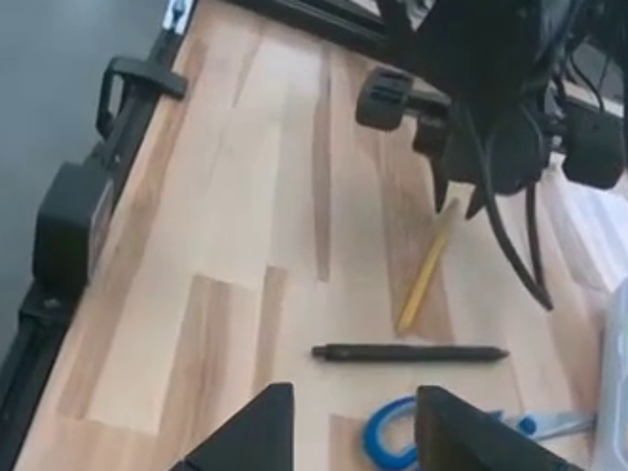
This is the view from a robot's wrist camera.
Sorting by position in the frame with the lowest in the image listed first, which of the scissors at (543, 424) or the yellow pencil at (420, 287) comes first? the scissors
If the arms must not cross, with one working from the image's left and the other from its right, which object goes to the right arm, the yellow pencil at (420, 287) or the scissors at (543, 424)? the scissors
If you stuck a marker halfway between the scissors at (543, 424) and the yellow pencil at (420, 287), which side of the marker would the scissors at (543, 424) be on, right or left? right
